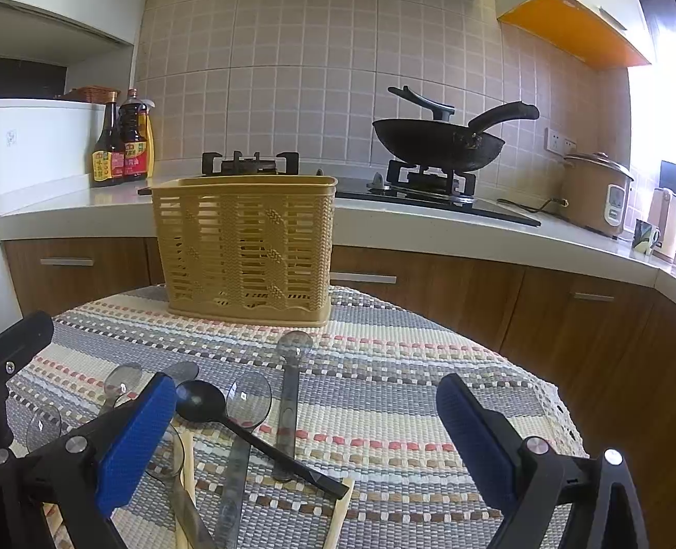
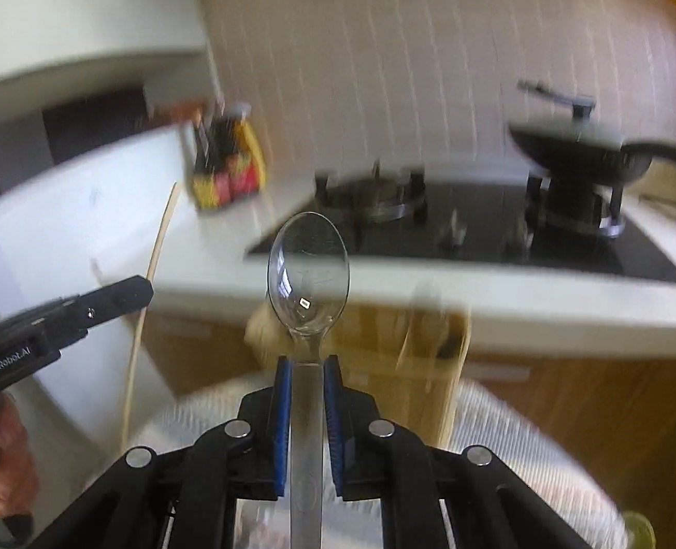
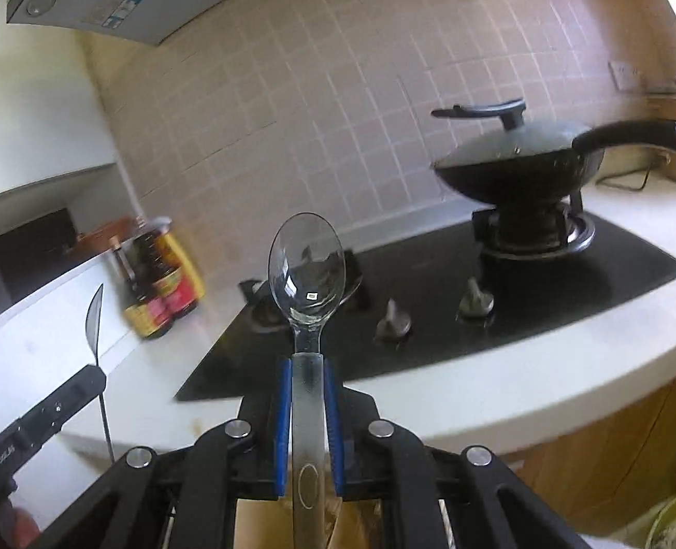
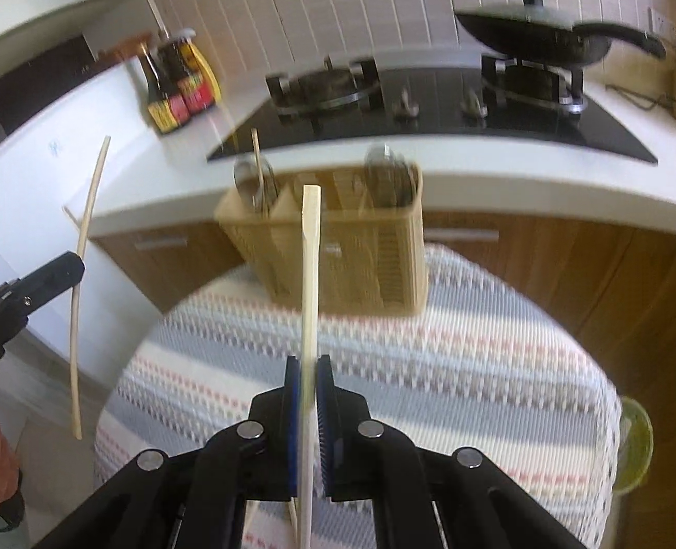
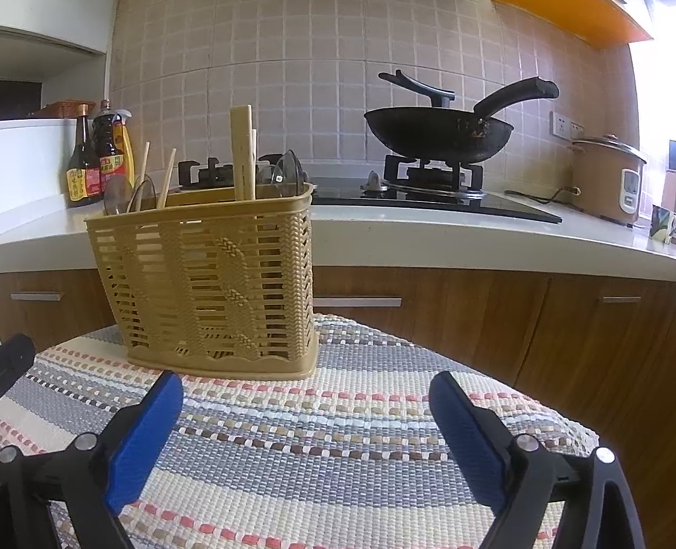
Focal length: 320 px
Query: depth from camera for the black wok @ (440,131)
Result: approx. 19.2 inches
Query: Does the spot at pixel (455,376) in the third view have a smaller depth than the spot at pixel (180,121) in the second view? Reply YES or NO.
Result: YES
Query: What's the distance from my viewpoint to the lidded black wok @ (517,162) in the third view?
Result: approx. 12.6 inches
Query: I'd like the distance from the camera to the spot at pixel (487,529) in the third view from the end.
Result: approx. 1.8 inches
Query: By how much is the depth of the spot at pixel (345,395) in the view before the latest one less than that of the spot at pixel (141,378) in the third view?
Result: 15.8 inches
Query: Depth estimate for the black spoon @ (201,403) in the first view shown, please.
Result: approx. 7.7 inches
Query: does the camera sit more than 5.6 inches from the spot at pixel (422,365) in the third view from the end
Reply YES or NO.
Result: YES
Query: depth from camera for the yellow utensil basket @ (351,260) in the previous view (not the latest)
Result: approx. 10.9 inches
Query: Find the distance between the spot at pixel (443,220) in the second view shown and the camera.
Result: approx. 19.7 inches
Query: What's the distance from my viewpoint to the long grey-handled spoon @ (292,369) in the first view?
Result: approx. 10.3 inches
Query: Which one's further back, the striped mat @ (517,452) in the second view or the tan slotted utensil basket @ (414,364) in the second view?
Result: the striped mat
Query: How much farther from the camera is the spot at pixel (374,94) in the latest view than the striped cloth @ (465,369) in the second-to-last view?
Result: 20.4 inches
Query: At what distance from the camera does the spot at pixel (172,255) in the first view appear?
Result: approx. 11.8 inches
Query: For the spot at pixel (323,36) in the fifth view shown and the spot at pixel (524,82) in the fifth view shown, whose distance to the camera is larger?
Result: the spot at pixel (323,36) in the fifth view shown
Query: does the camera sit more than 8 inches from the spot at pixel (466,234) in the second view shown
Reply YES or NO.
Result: YES
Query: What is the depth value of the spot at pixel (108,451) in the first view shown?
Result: approx. 2.1 inches
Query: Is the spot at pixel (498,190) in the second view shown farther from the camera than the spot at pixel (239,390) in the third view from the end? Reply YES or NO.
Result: YES
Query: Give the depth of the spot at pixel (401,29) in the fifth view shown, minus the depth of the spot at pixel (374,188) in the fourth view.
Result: 17.1 inches
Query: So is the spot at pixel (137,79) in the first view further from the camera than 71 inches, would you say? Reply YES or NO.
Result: NO
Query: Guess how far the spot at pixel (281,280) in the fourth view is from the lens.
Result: approx. 13.3 inches
